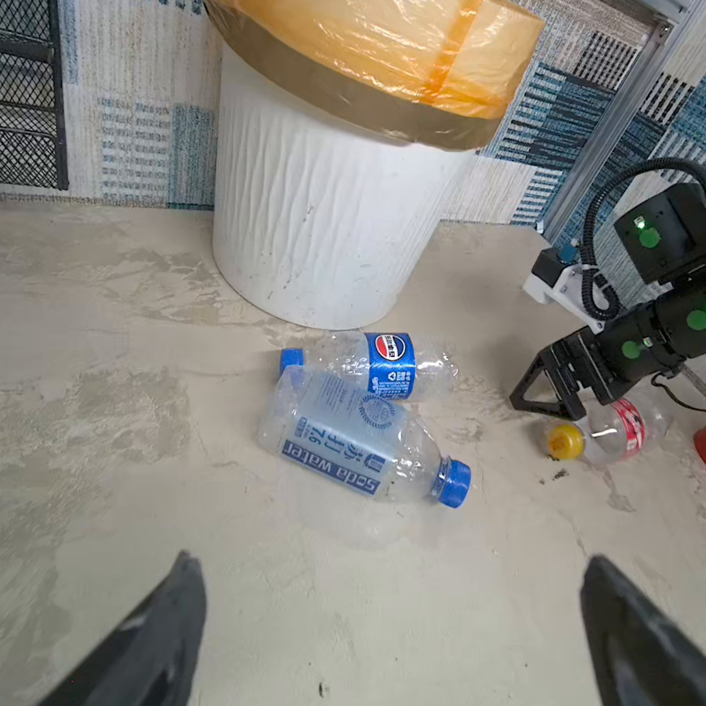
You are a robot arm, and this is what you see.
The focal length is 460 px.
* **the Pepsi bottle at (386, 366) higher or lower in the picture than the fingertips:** Higher.
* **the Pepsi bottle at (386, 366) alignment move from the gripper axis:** 0.2 centimetres left / 12.3 centimetres down.
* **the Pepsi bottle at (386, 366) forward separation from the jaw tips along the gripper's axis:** 26.8 centimetres.
